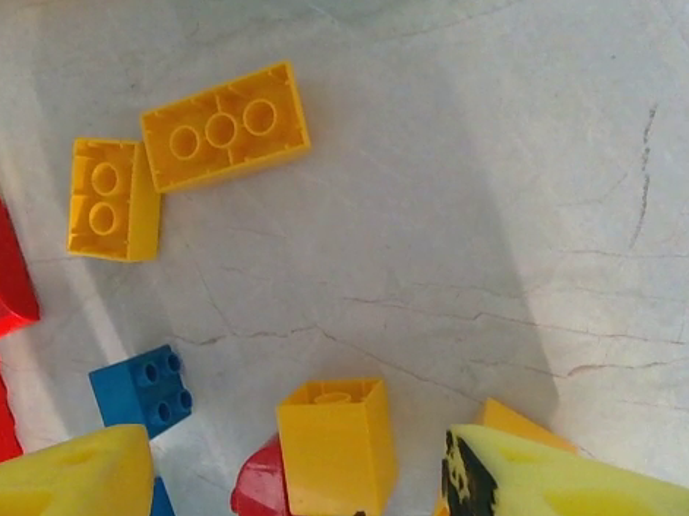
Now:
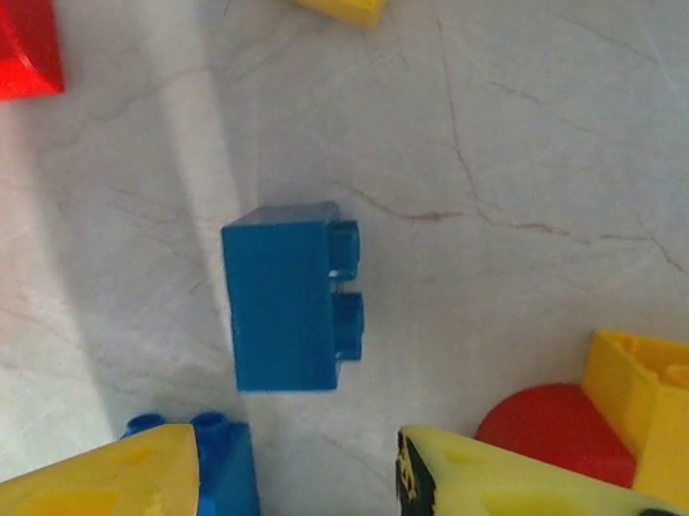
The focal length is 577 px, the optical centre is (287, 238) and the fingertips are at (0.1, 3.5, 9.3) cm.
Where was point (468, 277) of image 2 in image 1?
[237, 368]
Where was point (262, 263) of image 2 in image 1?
[108, 387]
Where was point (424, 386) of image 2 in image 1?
[236, 436]
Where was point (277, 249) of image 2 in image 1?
[110, 378]
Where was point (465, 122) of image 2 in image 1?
[212, 289]
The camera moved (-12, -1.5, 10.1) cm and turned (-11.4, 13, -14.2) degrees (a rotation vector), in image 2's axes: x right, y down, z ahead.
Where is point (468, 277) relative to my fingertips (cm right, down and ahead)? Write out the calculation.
Match in image 1: (237, 368)
Lens distortion: small
With the camera's turn undone = (237, 368) rotated by (11.4, -13, 14.2) degrees = (86, 222)
Disparity in x = 86 − 468 = -382 px
Pixels from centre = 86 − 287 = -201 px
Depth = (focal length × move right − pixels from centre × move ahead) / disparity = (577 × (-12) − (-201) × 10.1) / (-382) = (-6924 − (-2030.1)) / (-382) = -4893.9 / (-382) = 12.8 cm
Right of the camera = (x − centre x) × depth / focal length = (468 − 287) × 12.8 / 577 = 4.0 cm
Down from the camera = (y − centre y) × depth / focal length = (277 − 238) × 12.8 / 577 = 0.9 cm
From the fingertips = (right, down, depth) − fingertips = (4.0, 0.9, 12.8) − (0.1, 3.5, 9.3) = (3.9, -2.6, 3.5) cm
Would closing now pinch that exact spot? no
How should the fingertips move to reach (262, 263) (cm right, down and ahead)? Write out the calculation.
Match in image 1: (108, 387)
Lens distortion: small
With the camera's turn undone = (108, 387) rotated by (11.4, -13, 14.2) degrees = (-62, 210)
Disparity in x = -62 − 262 = -324 px
Pixels from centre = -62 − 287 = -349 px
Depth = (focal length × move right − pixels from centre × move ahead) / disparity = (577 × (-12) − (-349) × 10.1) / (-324) = (-6924 − (-3524.9)) / (-324) = -3399.1 / (-324) = 10.5 cm
Right of the camera = (x − centre x) × depth / focal length = (262 − 287) × 10.5 / 577 = -0.5 cm
Down from the camera = (y − centre y) × depth / focal length = (263 − 238) × 10.5 / 577 = 0.5 cm
From the fingertips = (right, down, depth) − fingertips = (-0.5, 0.5, 10.5) − (0.1, 3.5, 9.3) = (-0.6, -3.0, 1.2) cm
Would closing now pinch that exact spot? no
